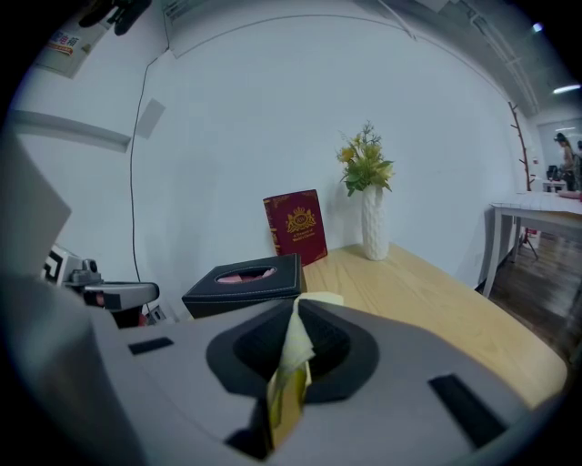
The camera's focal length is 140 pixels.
Question: Please verify whether the lens is less than 50 centimetres from the point at (349, 160). Reply YES or NO.
Answer: YES

Question: Estimate the extra distance from the camera to the point at (266, 220) compared with the point at (366, 159). (Unit: cm) No need to be exact. Write numbers in words.
Answer: twenty centimetres

Question: Any idea how far the point at (273, 248) is from the point at (349, 160)? (Unit: cm) No need to be exact. Write numbers in words.
Answer: thirty-eight centimetres

Question: Checking: how far is the point at (176, 167) from my camera right now? (Unit: cm) No need to be exact. Write numbers in words.
Answer: forty-five centimetres

Question: does the point at (298, 106) sit closer to the lens than the point at (170, 207) does
Reply YES or NO.
Answer: YES

